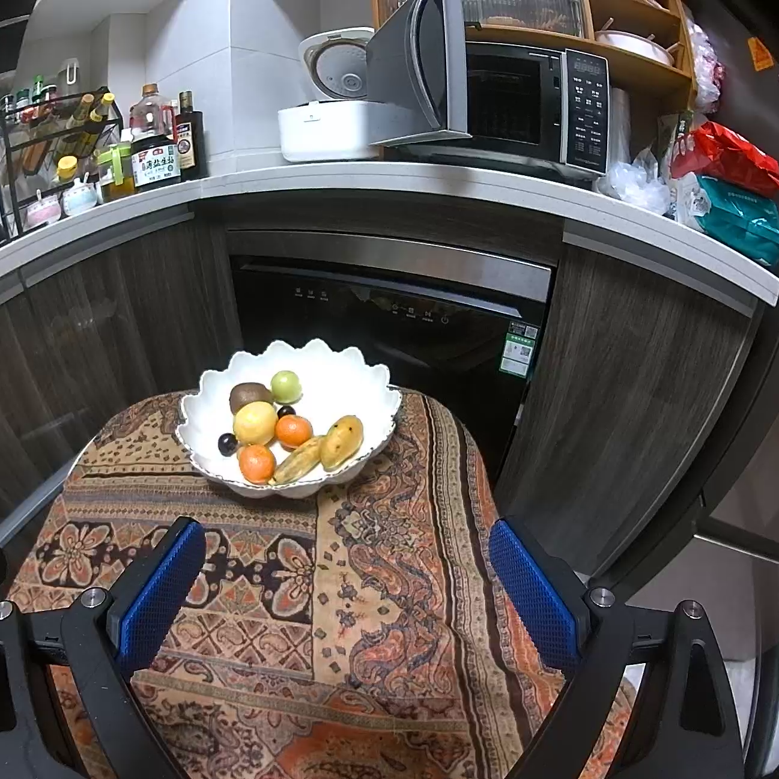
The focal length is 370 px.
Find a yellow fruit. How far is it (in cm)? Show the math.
Position in the image: (256, 421)
Edge pixels: (233, 422), (276, 422)
Span in pixels = 276 - 233 = 43 px
Physical span ≈ 5.4 cm
Depth = focal length · physical span / span in pixels = 370 · 5.4 / 43 = 46.5 cm
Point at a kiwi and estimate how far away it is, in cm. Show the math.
Position in the image: (245, 391)
Edge pixels: (229, 401), (268, 389)
Span in pixels = √((268 - 229)² + (401 - 389)²) = 41 px
Physical span ≈ 5.6 cm
Depth = focal length · physical span / span in pixels = 370 · 5.6 / 41 = 50.5 cm
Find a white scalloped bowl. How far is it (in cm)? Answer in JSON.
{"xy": [339, 383], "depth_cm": 54.7}
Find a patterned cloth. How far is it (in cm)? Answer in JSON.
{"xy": [346, 635], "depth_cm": 29.2}
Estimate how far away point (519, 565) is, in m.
0.081
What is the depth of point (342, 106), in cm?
59.3
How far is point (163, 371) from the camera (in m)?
0.687
